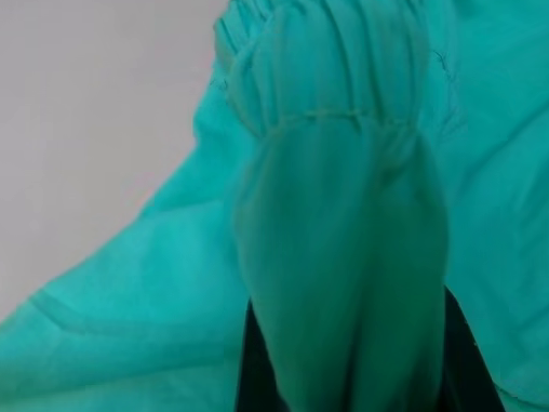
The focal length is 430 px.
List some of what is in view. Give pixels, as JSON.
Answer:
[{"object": "gathered waistband", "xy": [347, 71]}]

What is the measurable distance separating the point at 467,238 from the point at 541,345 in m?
0.039

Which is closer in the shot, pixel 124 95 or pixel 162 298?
pixel 162 298

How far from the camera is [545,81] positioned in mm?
152

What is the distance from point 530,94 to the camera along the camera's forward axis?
0.151 metres

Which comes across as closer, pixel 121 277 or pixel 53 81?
pixel 121 277

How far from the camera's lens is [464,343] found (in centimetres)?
6.8

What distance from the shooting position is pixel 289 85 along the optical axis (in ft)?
0.234

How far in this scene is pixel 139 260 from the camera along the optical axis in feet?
0.394

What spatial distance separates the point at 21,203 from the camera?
0.687 feet

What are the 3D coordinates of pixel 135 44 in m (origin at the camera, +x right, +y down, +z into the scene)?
(-0.079, -0.092, 0.240)

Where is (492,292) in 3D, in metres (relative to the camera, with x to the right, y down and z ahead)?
(0.069, 0.028, 0.132)

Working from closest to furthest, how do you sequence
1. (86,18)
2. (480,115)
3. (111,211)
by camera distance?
(480,115) → (111,211) → (86,18)

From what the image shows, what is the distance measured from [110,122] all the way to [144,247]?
121mm

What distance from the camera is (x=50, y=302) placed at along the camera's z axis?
121mm

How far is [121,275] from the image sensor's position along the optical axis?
0.390 ft

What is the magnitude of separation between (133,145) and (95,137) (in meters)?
0.023
